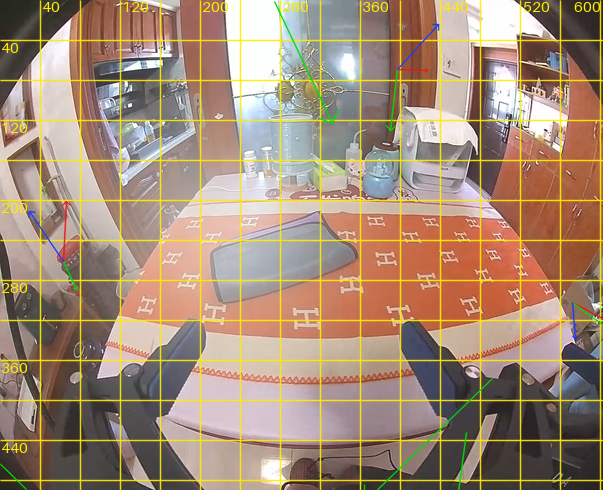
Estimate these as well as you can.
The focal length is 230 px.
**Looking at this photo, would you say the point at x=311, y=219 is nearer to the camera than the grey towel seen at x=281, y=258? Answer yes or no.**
no

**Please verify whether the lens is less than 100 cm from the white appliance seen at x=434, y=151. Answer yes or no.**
yes

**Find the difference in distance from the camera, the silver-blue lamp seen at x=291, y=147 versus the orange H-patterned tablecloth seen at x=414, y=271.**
18.0 cm

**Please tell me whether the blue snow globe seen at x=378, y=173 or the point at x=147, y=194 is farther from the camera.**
the point at x=147, y=194

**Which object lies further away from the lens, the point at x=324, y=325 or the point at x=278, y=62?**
the point at x=278, y=62

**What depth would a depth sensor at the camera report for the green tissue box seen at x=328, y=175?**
70.9 cm

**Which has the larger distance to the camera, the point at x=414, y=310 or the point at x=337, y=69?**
the point at x=337, y=69

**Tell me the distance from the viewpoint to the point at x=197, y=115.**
77.8 cm

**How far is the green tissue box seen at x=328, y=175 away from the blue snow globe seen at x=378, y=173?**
16.0 cm

